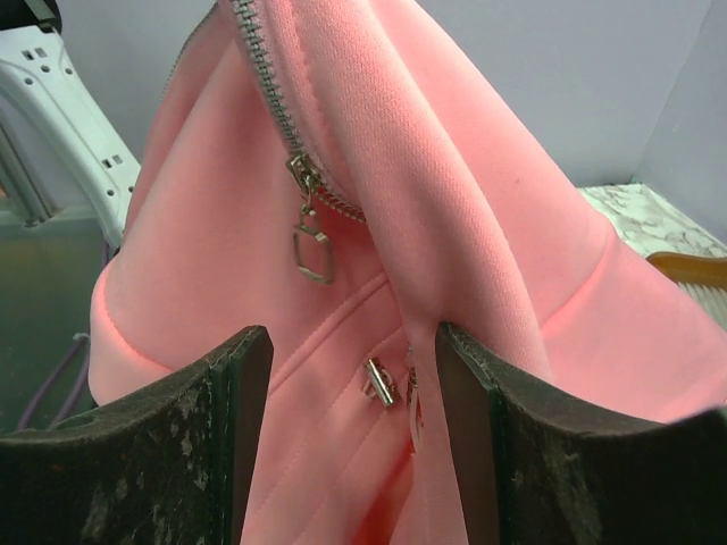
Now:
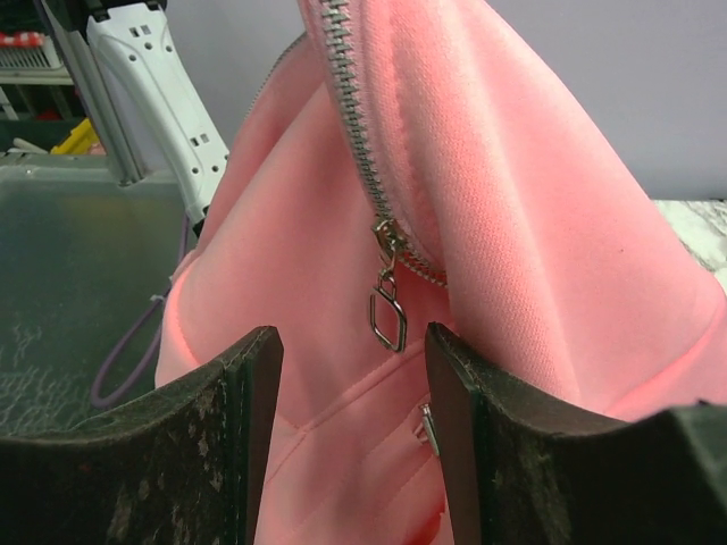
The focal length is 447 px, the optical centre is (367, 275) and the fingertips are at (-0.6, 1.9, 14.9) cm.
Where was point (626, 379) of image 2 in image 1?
[544, 307]
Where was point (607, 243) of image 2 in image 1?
[504, 174]
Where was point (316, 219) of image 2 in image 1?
[237, 177]
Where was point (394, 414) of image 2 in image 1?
[341, 374]
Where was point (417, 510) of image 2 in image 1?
[377, 467]
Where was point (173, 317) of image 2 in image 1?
[101, 308]
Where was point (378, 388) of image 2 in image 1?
[324, 348]
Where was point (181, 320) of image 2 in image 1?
[110, 310]
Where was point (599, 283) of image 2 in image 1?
[502, 212]
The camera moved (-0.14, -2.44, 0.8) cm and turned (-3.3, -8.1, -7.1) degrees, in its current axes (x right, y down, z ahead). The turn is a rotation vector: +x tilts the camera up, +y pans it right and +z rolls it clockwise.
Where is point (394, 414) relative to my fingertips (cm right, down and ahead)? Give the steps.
Same point in image 1: (341, 374)
Lens distortion: small
With the camera's turn undone = (341, 374) rotated by (3.3, 8.1, 7.1) degrees = (394, 347)
Disparity in y = 347 - 414 = -67 px
Pixels from centre = 347 - 275 = 72 px
Depth = (focal length * move down - pixels from centre * move ahead) / disparity = (447 * (-2.44) - 72 * 0.8) / (-67) = (-1090.68 - 57.6) / (-67) = -1148.28 / (-67) = 17.1 cm
Right of the camera = (x - centre x) * depth / focal length = (394 - 367) * 17.1 / 447 = 1.0 cm
Down from the camera = (y - centre y) * depth / focal length = (414 - 275) * 17.1 / 447 = 5.3 cm
Offset = (right, down, depth) - fingertips = (1.0, 5.3, 17.1) - (-0.6, 1.9, 14.9) = (1.6, 3.4, 2.2) cm
If I closed now, would that point be between the fingertips? no
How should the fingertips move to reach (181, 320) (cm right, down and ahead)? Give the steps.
Same point in image 1: (110, 310)
Lens distortion: small
With the camera's turn undone = (110, 310) rotated by (3.3, 8.1, 7.1) degrees = (188, 257)
Disparity in y = 257 - 320 = -63 px
Pixels from centre = 257 - 275 = -18 px
Depth = (focal length * move down - pixels from centre * move ahead) / disparity = (447 * (-2.44) - (-18) * 0.8) / (-63) = (-1090.68 - (-14.4)) / (-63) = -1076.28 / (-63) = 17.1 cm
Right of the camera = (x - centre x) * depth / focal length = (181 - 367) * 17.1 / 447 = -7.1 cm
Down from the camera = (y - centre y) * depth / focal length = (320 - 275) * 17.1 / 447 = 1.7 cm
Offset = (right, down, depth) - fingertips = (-7.1, 1.7, 17.1) - (-0.6, 1.9, 14.9) = (-6.5, -0.2, 2.2) cm
If I closed now, would that point be between the fingertips? no
